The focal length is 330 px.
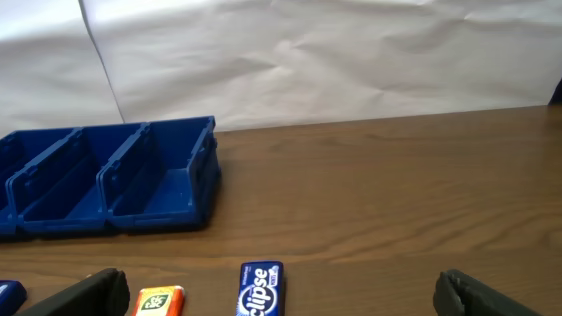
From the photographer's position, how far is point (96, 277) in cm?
8.3

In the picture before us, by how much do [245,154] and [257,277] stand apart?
0.282 metres

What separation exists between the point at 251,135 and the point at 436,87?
346 millimetres

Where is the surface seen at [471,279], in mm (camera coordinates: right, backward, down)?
(51, -85, 33)

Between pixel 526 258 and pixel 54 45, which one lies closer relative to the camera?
pixel 526 258

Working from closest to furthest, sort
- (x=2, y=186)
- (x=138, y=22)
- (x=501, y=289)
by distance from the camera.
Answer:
(x=501, y=289), (x=2, y=186), (x=138, y=22)

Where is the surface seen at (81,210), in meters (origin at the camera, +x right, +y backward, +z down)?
(-0.260, -0.427, 0.069)

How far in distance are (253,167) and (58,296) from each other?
42.7cm

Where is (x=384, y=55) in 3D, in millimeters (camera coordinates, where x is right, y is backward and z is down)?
(176, -559, -174)

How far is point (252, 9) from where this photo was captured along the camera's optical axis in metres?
0.516

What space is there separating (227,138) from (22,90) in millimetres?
362

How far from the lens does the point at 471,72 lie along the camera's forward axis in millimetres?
578

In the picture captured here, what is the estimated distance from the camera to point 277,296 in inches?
10.30

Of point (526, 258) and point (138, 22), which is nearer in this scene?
point (526, 258)

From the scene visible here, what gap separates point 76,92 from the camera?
0.576 m

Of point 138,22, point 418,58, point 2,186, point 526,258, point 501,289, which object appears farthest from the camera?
point 418,58

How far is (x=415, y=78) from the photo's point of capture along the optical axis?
1.906 ft

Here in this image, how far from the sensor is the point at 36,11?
0.517 meters

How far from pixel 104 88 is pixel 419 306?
57.4cm

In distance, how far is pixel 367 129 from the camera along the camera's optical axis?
0.586m

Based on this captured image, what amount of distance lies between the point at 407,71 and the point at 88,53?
53.7cm

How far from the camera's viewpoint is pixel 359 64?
1.852 feet

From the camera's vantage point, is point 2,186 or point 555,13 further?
point 555,13
